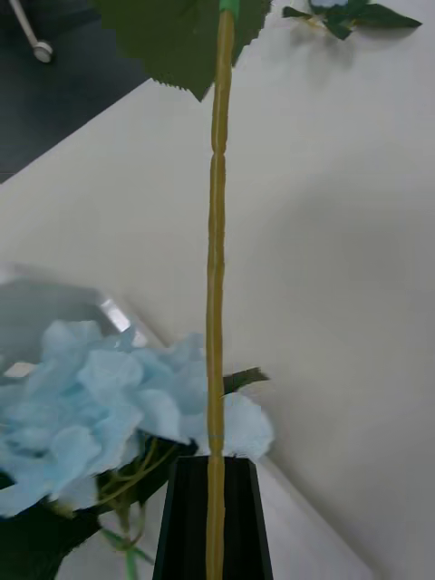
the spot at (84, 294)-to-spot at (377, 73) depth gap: 114 millimetres
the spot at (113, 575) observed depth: 252 millimetres
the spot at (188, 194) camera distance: 342 millimetres
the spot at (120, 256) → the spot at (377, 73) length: 330 millimetres
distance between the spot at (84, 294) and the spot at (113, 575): 204 millimetres
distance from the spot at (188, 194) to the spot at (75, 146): 131 millimetres
